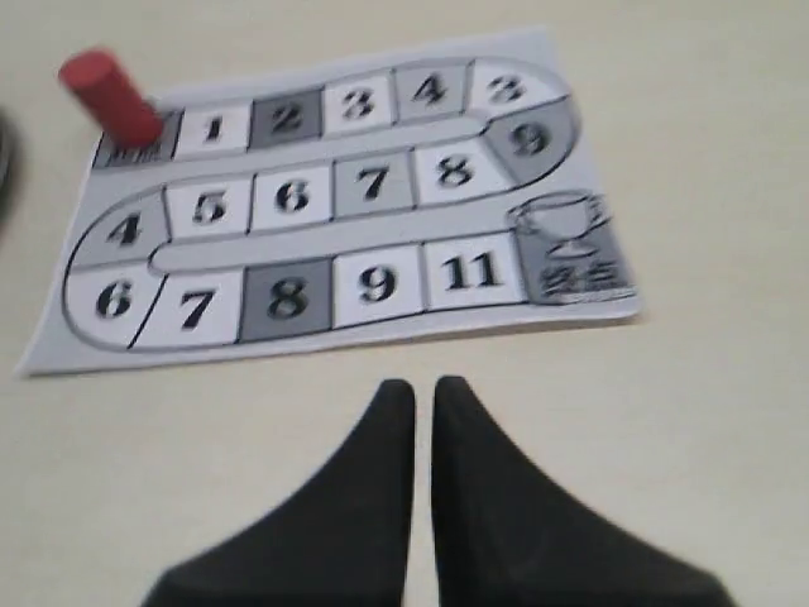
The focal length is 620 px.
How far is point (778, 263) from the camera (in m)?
0.28
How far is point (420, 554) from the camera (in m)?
0.24
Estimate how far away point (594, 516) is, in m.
0.07
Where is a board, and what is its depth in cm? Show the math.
Pixel: (343, 204)
Opposite edges: (70, 227), (594, 171)
Span in pixels = √((594 - 70)² + (227 - 171)²) = 527 px
True span ≈ 29.5 cm
Distance = focal length × true span / span in pixels = 620 × 29.5 / 527 = 34.7 cm
